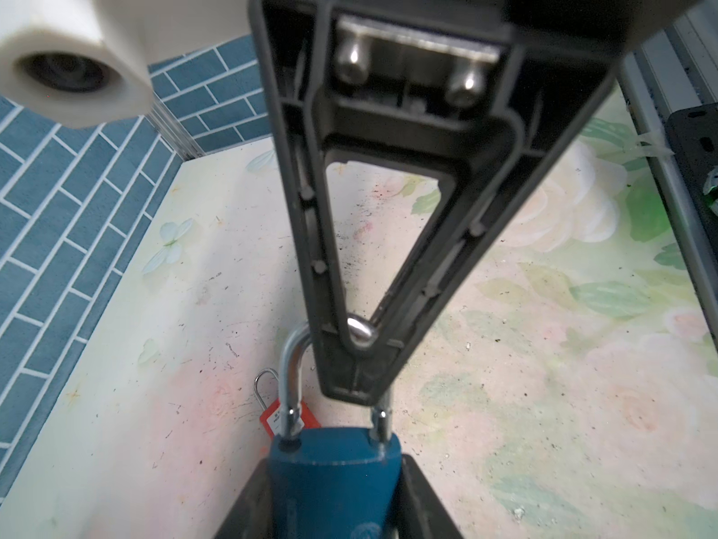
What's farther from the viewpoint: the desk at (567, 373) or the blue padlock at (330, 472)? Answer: the desk
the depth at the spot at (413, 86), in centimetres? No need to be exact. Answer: 6 centimetres
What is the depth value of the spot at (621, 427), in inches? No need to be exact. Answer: 8 inches
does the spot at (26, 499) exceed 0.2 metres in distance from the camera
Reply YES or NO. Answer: YES
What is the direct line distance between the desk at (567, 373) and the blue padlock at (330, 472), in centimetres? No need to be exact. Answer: 23 centimetres
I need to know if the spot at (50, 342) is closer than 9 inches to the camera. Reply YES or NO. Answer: NO
